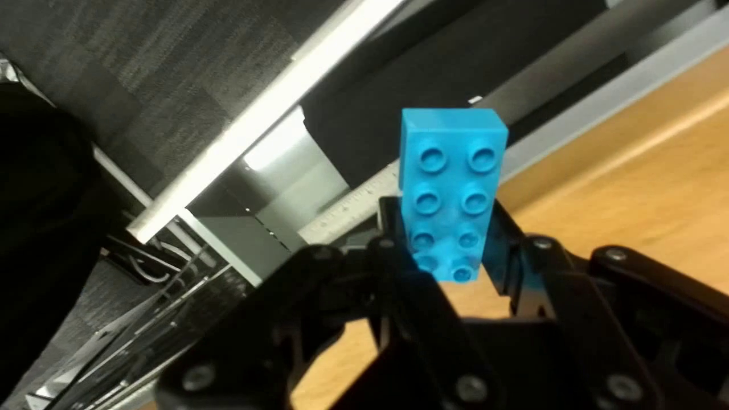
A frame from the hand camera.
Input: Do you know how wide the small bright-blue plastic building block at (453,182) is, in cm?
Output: My estimate is 3.4 cm.
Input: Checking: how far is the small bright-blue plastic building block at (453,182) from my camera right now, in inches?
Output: The small bright-blue plastic building block at (453,182) sits about 5.7 in away.
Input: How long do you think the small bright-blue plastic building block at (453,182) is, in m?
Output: About 0.066 m, I think.
